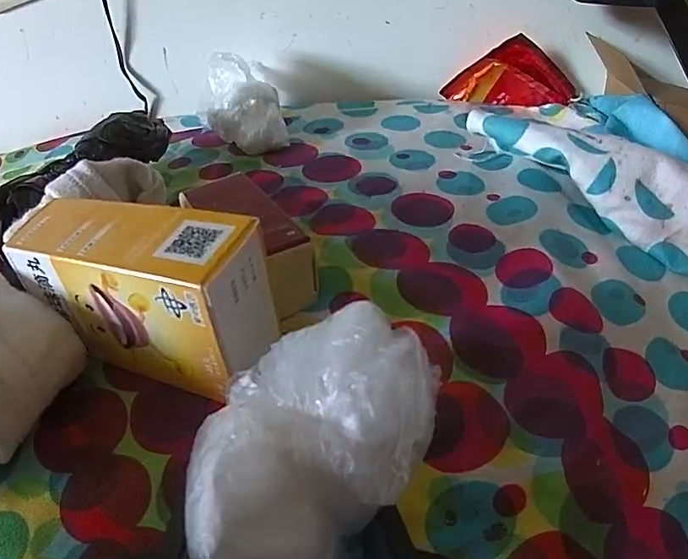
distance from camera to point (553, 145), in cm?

22.3 cm

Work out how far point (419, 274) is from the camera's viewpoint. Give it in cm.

19.8 cm

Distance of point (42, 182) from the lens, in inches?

7.9 in

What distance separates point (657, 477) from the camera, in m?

0.126 m

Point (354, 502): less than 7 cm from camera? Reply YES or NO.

NO

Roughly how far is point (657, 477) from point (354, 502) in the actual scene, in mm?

99 mm

